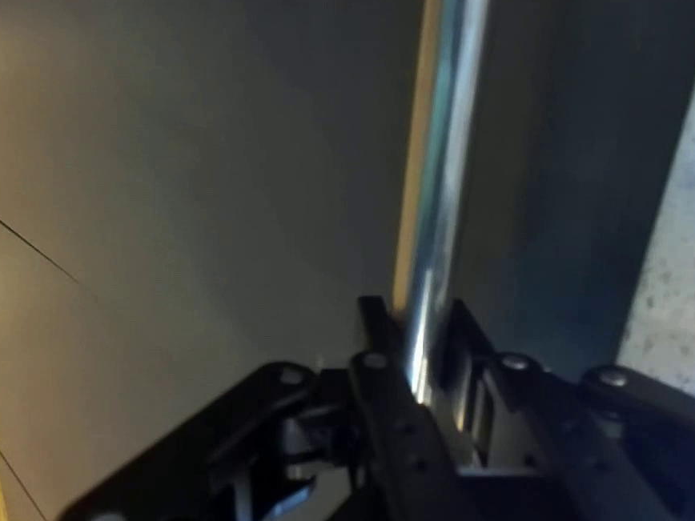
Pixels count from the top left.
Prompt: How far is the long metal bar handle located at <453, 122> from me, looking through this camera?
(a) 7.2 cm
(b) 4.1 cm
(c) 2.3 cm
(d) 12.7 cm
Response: d

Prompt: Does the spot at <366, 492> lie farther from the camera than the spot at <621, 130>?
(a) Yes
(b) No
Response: b

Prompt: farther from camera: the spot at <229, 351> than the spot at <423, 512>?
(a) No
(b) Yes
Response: b

